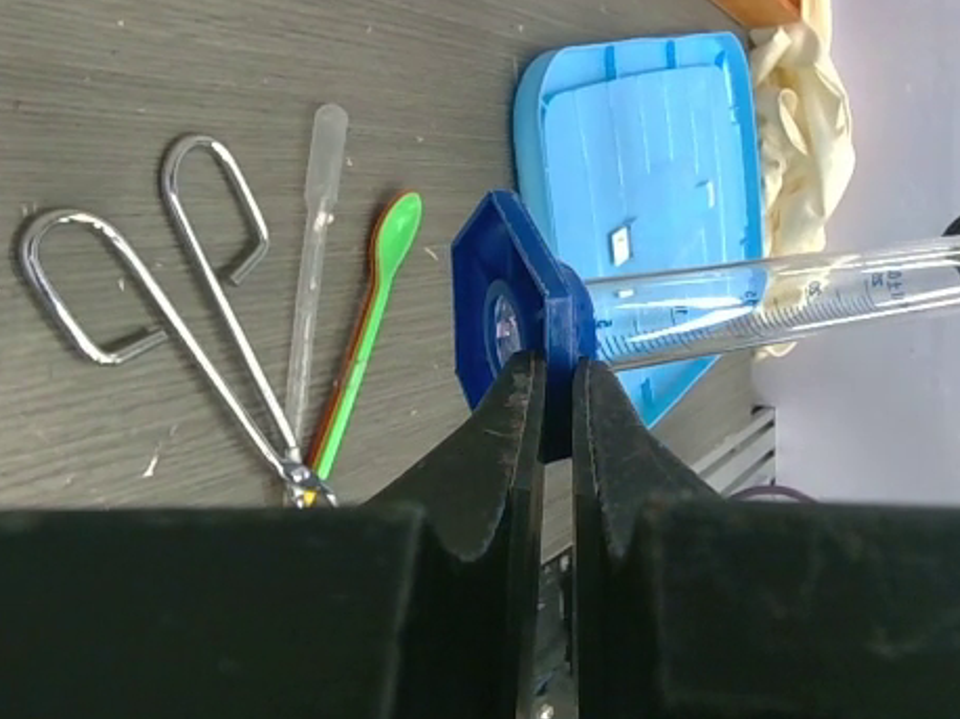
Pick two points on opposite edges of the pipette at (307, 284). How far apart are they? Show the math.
Physical size ≈ 11.8 cm
Edge pixels: (289, 418), (333, 105)
Size in the image = √((333 − 289)² + (418 − 105)²) = 316 px
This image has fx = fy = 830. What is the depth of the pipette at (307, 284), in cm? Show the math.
Depth = focal length × physical size / size in the image = 830 × 11.8 / 316 = 31.0 cm
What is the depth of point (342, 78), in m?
0.321
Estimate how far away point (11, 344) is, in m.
0.220
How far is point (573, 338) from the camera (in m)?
0.140
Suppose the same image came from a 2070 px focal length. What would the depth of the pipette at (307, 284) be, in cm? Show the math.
Depth = focal length × physical size / size in the image = 2070 × 11.8 / 316 = 77.3 cm
